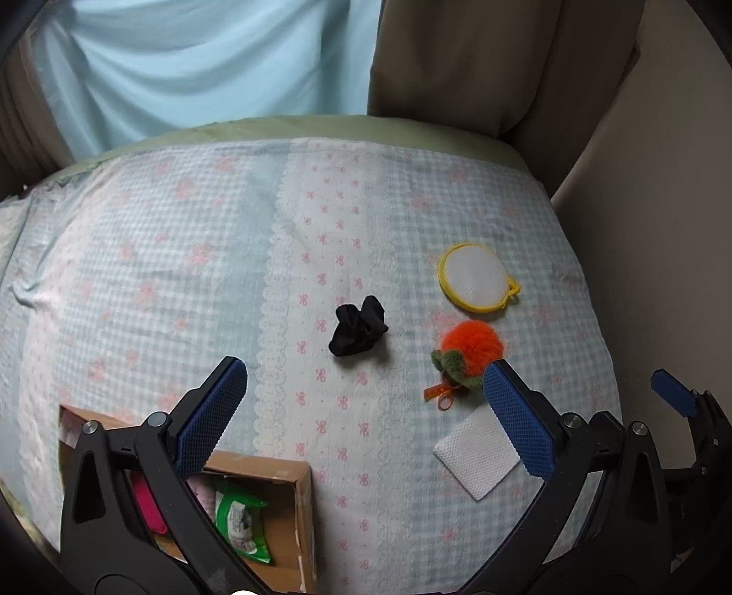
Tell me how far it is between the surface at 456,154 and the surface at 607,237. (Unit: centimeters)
I get 42 cm.
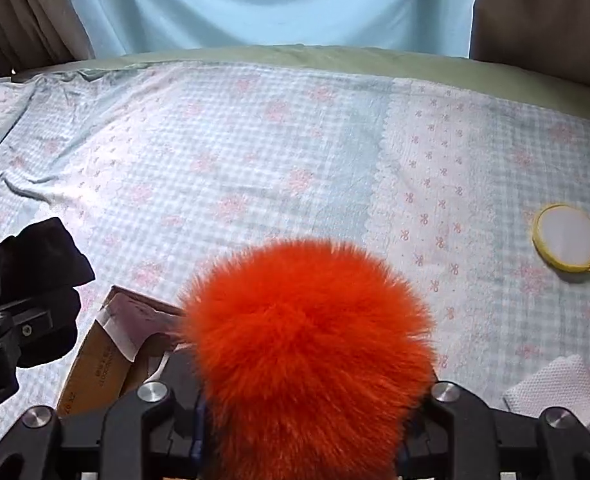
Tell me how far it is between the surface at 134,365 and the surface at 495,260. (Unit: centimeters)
I get 48 cm.
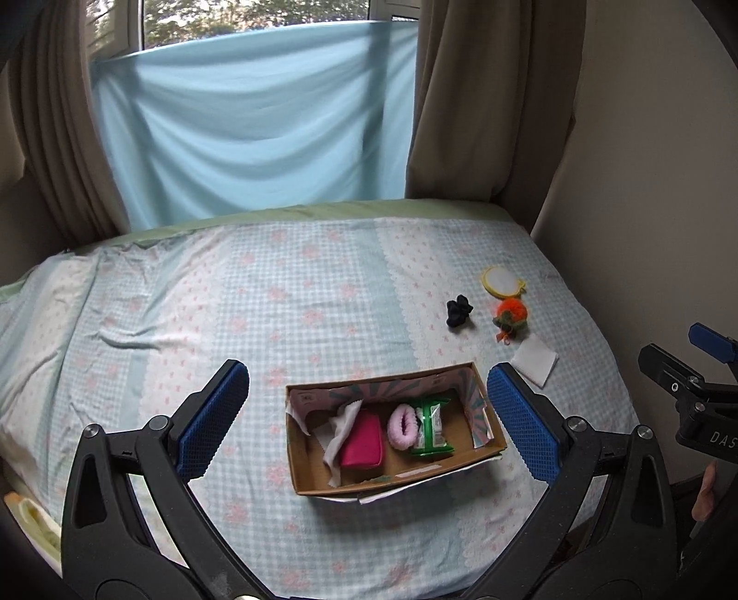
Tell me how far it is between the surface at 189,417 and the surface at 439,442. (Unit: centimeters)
I get 44 cm.
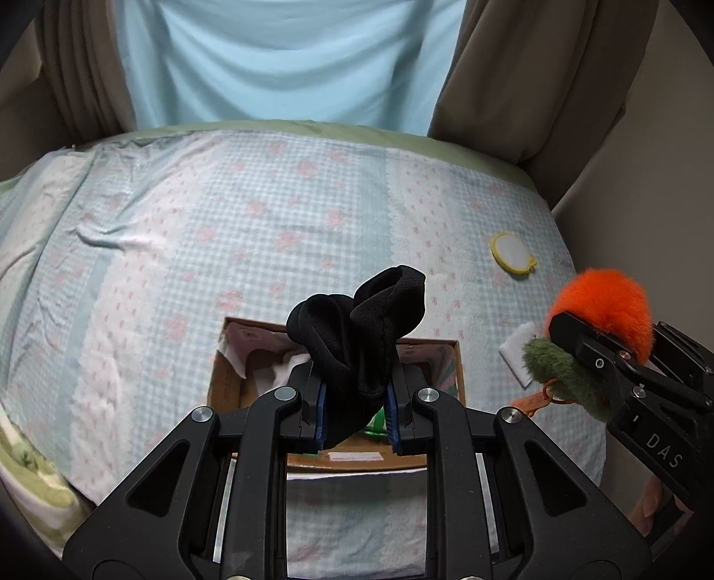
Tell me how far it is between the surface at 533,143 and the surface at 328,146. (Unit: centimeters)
I get 65 cm.
